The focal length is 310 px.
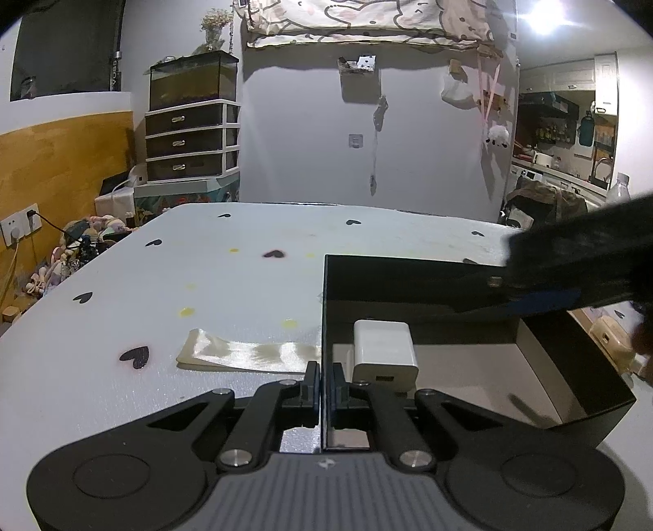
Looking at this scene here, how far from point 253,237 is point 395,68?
36.90 inches

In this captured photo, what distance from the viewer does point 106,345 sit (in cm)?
22.3

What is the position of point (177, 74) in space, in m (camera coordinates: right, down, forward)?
(-0.528, -0.794, 0.766)

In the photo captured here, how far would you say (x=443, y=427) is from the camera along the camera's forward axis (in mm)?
66

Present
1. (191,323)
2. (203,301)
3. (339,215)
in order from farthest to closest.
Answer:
1. (339,215)
2. (203,301)
3. (191,323)

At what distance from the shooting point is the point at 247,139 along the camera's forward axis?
106.4 cm

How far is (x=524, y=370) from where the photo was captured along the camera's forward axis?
0.724ft

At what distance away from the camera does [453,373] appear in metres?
0.222

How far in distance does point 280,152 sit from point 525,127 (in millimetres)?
2988

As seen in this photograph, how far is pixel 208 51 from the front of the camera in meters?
0.772

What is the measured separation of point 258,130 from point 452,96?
2.515 ft

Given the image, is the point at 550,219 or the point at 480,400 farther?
the point at 550,219

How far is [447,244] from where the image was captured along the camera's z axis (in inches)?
18.72

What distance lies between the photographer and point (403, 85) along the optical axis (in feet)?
2.973

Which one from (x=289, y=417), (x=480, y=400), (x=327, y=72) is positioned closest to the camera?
(x=289, y=417)

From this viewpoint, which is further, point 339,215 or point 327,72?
point 327,72

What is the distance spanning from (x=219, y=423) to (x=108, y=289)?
33.9cm

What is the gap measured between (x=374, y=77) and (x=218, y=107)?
57.2 centimetres

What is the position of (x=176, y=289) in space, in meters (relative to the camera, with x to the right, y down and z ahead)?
(-0.169, -0.010, 0.316)

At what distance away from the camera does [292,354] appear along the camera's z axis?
236 mm

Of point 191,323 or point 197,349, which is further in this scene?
point 191,323

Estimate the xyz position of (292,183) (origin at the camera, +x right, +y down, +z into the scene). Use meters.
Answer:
(-0.135, -0.456, 1.148)

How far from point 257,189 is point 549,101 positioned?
105.78 inches
